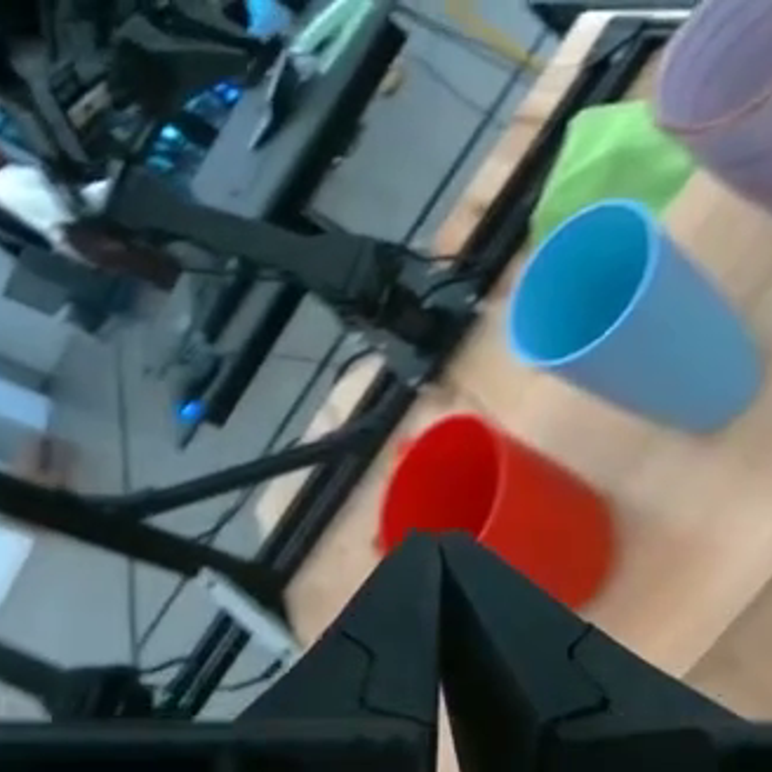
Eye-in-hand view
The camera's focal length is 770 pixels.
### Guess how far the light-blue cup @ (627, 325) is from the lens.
28.9 centimetres

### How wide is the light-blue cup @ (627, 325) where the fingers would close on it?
6.6 centimetres

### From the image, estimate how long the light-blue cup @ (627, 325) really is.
11.7 centimetres

